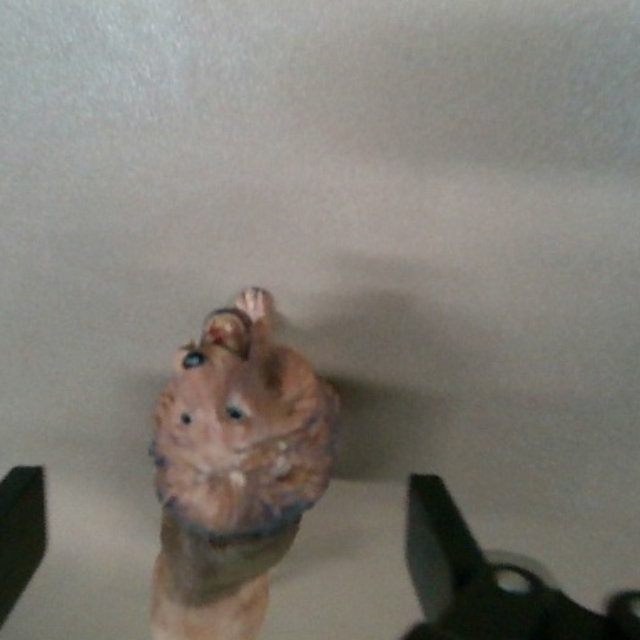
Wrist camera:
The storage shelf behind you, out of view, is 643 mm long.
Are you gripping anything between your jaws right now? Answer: No, the jaws are open and not gripping anything.
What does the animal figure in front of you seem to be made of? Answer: It looks like painted hard plastic or resin.
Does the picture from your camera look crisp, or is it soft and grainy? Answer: Soft and grainy
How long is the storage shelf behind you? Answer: 643 mm
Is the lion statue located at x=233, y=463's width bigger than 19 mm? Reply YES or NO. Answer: YES
